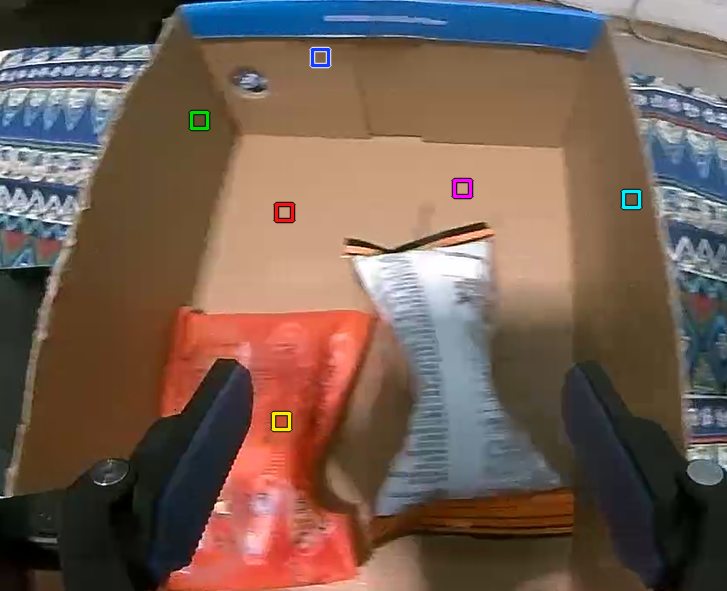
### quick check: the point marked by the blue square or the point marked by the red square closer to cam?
point marked by the blue square

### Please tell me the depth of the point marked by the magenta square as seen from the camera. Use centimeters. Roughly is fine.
30

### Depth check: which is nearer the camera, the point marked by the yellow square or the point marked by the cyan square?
point marked by the cyan square

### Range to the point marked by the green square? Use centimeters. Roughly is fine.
28

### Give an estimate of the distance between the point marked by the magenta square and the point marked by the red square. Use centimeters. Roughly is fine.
11

